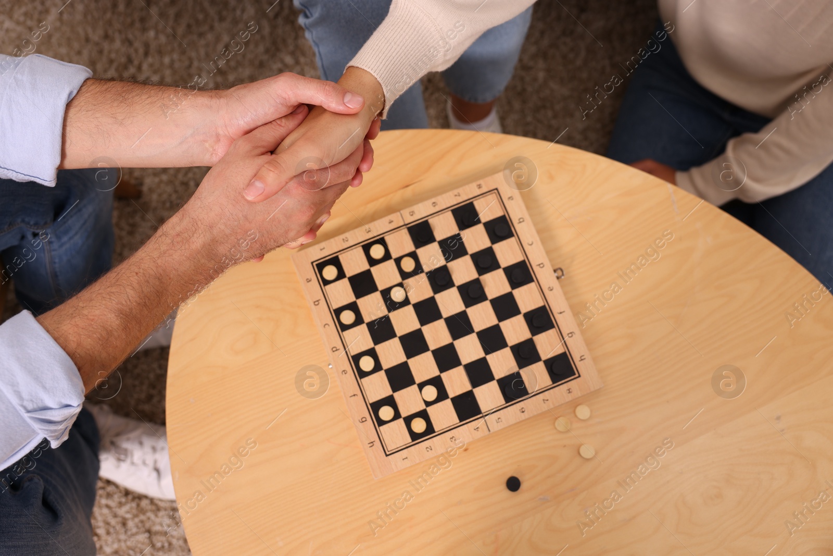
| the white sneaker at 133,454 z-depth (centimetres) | 86.8 |
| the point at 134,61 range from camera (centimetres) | 99.9 |
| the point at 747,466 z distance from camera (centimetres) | 57.4 |
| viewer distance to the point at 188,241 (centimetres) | 59.5 |
